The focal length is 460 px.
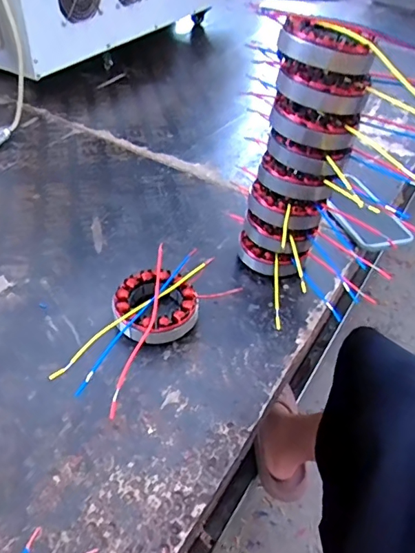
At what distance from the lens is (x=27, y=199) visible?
63.8 centimetres

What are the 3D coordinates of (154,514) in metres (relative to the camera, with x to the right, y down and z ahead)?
(-0.040, 0.180, 0.347)

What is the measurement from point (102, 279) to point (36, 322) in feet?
0.29

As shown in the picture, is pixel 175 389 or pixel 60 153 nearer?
pixel 175 389

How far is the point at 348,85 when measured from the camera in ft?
1.36

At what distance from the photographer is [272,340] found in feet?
1.57

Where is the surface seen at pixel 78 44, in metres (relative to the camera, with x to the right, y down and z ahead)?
(-0.244, -0.437, 0.875)

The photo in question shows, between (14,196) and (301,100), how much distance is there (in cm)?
42.0

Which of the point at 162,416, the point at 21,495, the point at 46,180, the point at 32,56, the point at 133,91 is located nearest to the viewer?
the point at 21,495

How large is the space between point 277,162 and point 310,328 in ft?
0.58

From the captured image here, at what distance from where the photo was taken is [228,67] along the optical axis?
41.99 inches

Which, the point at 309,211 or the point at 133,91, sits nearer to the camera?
the point at 309,211

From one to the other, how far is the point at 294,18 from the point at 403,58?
912 mm

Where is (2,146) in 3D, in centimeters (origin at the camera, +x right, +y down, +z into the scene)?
(-32.0, -20.3, 72.3)

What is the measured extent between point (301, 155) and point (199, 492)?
315 mm

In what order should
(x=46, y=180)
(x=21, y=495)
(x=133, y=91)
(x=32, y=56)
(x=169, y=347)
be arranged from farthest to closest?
(x=133, y=91)
(x=32, y=56)
(x=46, y=180)
(x=169, y=347)
(x=21, y=495)

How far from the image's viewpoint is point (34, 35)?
788 millimetres

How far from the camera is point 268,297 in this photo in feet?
1.71

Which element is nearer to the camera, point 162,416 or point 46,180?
point 162,416

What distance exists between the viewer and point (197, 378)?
0.44 m

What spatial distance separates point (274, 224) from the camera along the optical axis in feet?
1.62

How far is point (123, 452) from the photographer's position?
1.256 feet

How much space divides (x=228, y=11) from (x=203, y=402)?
1280 mm
